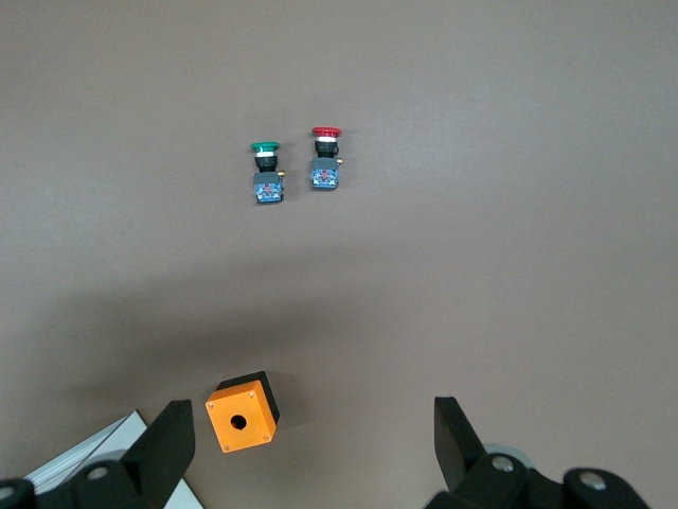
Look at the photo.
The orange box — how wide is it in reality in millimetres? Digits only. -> 89
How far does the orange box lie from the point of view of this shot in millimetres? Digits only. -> 550
